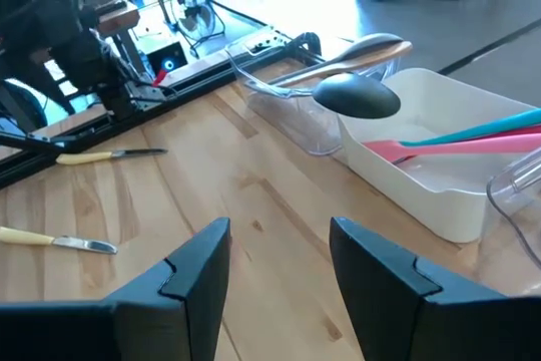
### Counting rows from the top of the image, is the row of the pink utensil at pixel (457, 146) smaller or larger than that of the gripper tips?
smaller

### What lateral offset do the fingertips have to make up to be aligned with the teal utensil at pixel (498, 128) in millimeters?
right by 227

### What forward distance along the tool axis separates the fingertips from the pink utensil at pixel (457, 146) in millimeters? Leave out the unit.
228

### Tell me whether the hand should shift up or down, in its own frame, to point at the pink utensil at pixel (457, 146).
down

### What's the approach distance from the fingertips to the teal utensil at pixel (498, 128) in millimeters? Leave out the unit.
218

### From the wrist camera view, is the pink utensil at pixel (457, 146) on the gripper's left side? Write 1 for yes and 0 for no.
0

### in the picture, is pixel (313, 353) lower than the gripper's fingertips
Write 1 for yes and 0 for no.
1

